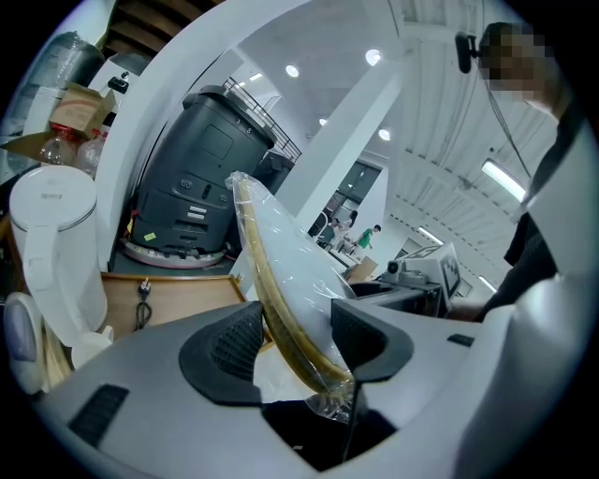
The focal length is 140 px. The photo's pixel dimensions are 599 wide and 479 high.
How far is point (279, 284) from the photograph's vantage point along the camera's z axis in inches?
3.83

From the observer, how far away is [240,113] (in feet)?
1.763

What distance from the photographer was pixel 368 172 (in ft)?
18.625

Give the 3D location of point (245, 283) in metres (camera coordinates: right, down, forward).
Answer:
(-0.350, 0.328, 0.884)

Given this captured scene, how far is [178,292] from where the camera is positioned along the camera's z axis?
12.26 inches

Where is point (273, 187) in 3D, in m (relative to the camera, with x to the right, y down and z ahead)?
(-0.199, -0.392, 1.113)

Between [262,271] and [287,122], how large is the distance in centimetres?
640.2

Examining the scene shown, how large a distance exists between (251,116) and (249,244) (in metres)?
0.771

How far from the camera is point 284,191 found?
0.852 m

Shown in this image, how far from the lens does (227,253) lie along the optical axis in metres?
1.136

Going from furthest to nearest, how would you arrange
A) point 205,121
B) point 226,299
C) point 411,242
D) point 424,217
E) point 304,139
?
point 304,139
point 411,242
point 424,217
point 205,121
point 226,299

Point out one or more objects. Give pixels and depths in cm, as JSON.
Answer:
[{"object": "dark grey machine", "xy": [201, 179], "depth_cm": 61.3}]

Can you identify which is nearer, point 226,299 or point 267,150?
point 226,299

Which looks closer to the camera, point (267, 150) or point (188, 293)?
point (188, 293)

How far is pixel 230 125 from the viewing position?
558 millimetres

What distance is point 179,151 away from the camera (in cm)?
47.1

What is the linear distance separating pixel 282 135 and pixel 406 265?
253.56 inches

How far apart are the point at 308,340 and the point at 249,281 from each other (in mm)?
882
